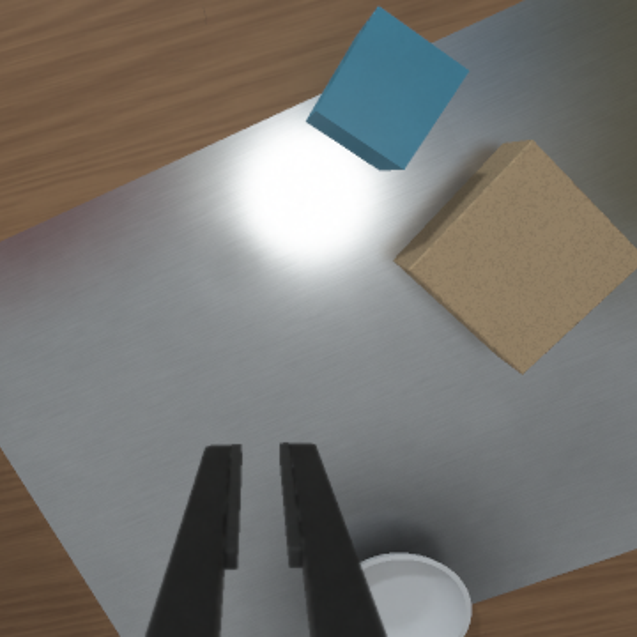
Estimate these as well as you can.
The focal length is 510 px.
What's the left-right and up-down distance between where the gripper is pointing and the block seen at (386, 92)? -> Right by 4.6 cm and up by 8.9 cm
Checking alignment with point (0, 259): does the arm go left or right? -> Left
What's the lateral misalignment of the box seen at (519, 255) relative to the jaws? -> Right by 11.0 cm
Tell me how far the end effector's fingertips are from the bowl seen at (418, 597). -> 23.0 cm
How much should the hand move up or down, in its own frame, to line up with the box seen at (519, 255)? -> Up by 2.8 cm
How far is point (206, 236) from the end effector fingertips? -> 13.9 cm
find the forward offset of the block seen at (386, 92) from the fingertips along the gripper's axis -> 9.4 cm
